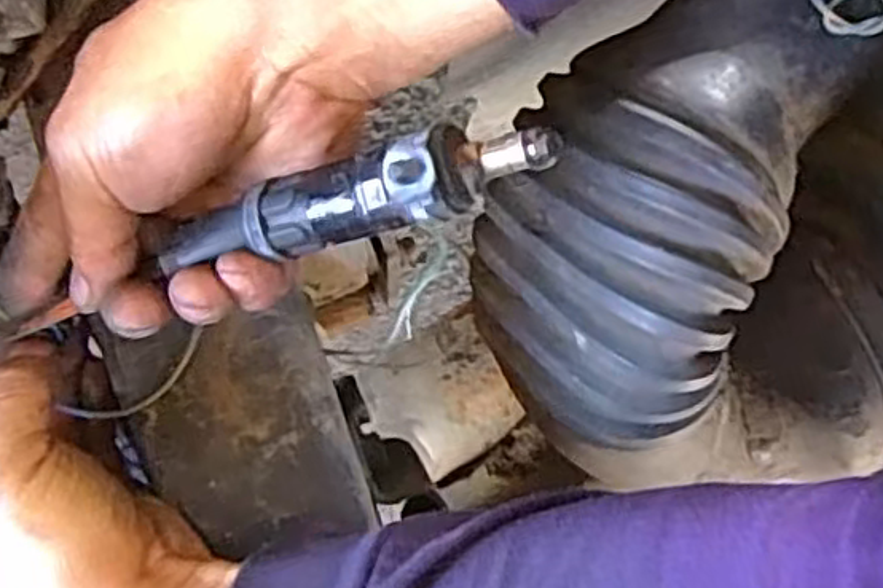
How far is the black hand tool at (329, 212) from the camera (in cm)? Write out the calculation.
Opposite edges: (148, 271), (554, 136)
Actual size across the line of sight ≈ 12.7 cm
Size in the image = √((554 − 148)² + (271 − 136)²) = 428 px
Focal length ≈ 970 px
Depth = focal length × actual size / size in the image = 970 × 12.7 / 428 = 28.8 cm
